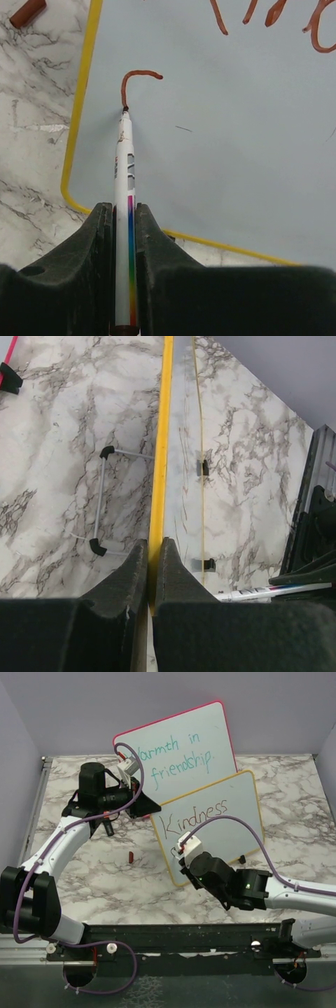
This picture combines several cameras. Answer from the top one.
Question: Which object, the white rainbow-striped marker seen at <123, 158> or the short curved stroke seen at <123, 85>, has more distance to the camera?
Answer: short curved stroke

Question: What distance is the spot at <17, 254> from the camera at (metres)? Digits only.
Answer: 0.261

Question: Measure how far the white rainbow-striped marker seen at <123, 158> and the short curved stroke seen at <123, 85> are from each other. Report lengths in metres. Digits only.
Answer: 0.050

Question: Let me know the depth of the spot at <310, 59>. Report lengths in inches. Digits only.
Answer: 6.8

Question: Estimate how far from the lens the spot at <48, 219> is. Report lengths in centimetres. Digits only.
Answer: 27.2

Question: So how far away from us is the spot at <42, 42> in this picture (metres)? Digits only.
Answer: 0.294

